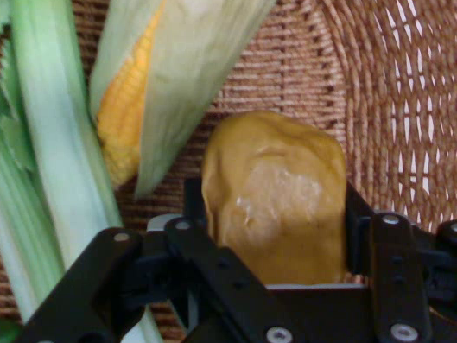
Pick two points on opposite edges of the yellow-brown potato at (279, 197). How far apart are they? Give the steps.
Real size: about 4.4 cm
Edges: (203, 199), (345, 197)
Apparent size = sqrt((345 - 203)^2 + (199 - 197)^2) = 142 px
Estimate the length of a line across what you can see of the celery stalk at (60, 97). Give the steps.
Real size: about 2.3 cm
Edges: (24, 105), (85, 92)
Apparent size = sqrt((85 - 24)^2 + (105 - 92)^2) = 62 px
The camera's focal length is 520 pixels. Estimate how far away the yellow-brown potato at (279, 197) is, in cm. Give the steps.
Depth = focal length * real size / apparent size = 520 * 4.4 / 142 = 16.1 cm
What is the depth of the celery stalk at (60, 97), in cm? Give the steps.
Depth = focal length * real size / apparent size = 520 * 2.3 / 62 = 19.3 cm
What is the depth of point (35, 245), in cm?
19.8
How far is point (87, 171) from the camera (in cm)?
19.2
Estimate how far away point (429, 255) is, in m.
0.139
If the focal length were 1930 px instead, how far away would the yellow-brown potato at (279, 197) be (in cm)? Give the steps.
Depth = focal length * real size / apparent size = 1930 * 4.4 / 142 = 59.8 cm
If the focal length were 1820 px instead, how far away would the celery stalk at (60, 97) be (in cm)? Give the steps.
Depth = focal length * real size / apparent size = 1820 * 2.3 / 62 = 67.5 cm
